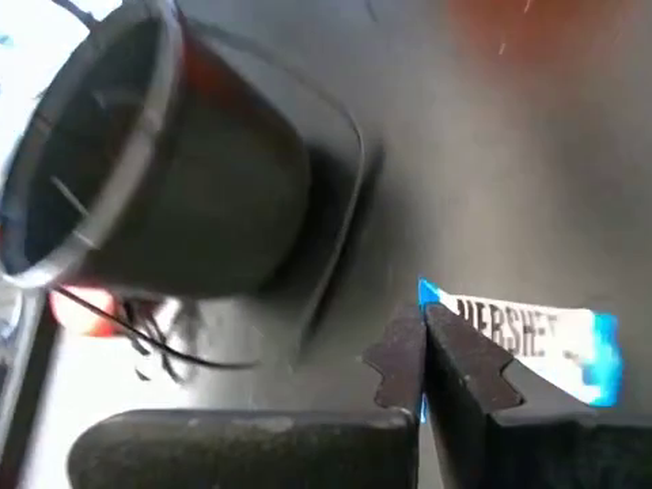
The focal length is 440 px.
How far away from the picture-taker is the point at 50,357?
1.470ft

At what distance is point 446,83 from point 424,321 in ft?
0.674

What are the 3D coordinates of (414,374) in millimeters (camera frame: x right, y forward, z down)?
(14, 67, 20)

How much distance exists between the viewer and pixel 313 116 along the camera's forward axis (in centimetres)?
31.8

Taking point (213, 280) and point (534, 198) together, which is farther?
point (213, 280)

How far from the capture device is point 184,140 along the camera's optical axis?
0.201 metres

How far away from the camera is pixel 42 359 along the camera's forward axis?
0.457 m

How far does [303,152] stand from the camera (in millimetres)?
287

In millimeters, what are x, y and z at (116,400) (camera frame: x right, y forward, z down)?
(-166, 363, 124)

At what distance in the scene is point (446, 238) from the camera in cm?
22.6

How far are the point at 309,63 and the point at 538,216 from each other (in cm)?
21.8

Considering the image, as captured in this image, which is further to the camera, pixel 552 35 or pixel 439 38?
pixel 439 38

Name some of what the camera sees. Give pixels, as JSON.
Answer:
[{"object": "white-and-blue candy", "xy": [538, 345]}]

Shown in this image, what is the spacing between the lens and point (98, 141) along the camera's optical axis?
1.016 ft

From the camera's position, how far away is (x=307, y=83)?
332mm

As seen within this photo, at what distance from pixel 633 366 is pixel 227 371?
0.759 feet

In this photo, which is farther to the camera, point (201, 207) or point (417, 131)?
point (417, 131)

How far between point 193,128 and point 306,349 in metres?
0.136
